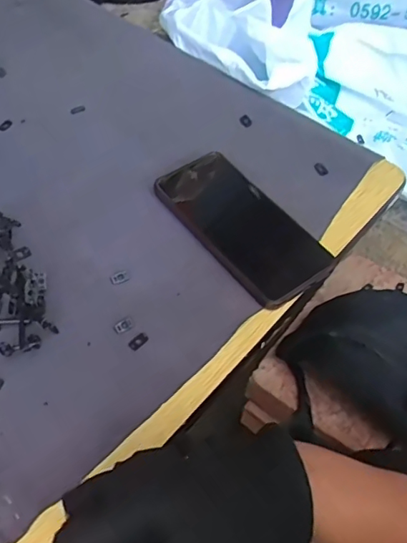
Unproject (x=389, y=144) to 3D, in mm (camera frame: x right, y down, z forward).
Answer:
(236, -162, 684)

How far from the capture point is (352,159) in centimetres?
51.5

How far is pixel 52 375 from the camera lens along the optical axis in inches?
15.22

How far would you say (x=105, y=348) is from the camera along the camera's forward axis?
399mm

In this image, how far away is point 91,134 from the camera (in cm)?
53.1

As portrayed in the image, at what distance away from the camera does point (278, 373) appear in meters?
0.546

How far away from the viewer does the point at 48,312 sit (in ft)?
1.360

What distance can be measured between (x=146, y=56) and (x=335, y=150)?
0.247 meters

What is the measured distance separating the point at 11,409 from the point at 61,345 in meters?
0.057

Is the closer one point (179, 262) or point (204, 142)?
point (179, 262)

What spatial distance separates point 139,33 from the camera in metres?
0.643

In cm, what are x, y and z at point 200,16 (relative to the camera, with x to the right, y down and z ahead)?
(-0.4, -34.1, 71.7)

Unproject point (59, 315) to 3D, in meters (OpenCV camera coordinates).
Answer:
(-0.111, 0.034, 0.413)

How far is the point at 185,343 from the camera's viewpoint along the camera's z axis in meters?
0.402

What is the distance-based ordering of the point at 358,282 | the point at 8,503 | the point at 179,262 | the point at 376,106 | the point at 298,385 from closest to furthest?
the point at 8,503 < the point at 179,262 < the point at 298,385 < the point at 358,282 < the point at 376,106

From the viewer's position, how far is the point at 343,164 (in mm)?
510

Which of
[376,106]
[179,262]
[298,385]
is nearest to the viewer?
[179,262]

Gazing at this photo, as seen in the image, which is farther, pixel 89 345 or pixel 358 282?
pixel 358 282

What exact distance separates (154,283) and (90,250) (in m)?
0.065

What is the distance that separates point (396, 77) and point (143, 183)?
0.483 m

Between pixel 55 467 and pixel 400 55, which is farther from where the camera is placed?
pixel 400 55

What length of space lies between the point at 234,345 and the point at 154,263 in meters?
0.096

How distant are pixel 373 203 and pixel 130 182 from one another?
0.222m
